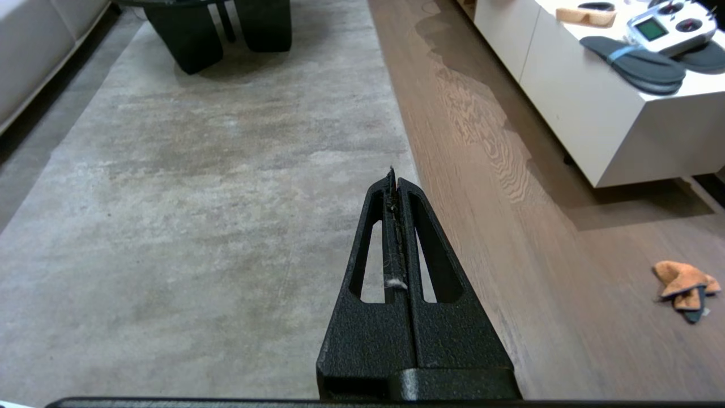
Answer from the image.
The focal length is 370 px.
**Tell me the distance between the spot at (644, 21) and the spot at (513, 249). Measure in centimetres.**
69.3 centimetres.

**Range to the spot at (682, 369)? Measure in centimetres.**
82.4 centimetres.

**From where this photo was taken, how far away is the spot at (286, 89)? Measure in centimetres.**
167.5 centimetres.

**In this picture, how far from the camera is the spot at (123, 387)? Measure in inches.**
33.6 inches.

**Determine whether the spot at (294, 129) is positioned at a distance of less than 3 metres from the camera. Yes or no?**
Yes.

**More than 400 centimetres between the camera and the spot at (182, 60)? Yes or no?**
No.

